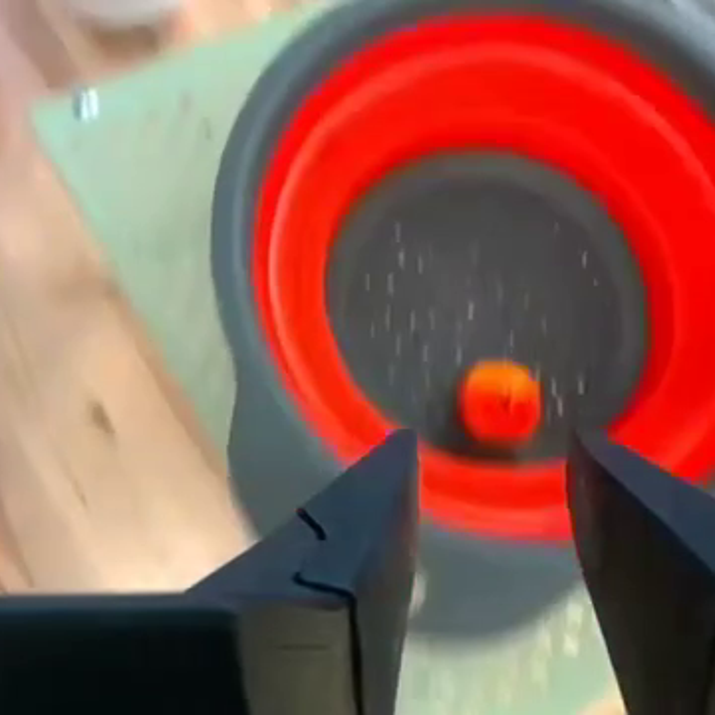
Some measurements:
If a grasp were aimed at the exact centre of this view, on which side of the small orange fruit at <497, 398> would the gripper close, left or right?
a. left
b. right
a. left
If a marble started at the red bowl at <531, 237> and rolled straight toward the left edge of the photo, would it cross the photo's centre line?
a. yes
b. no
a. yes
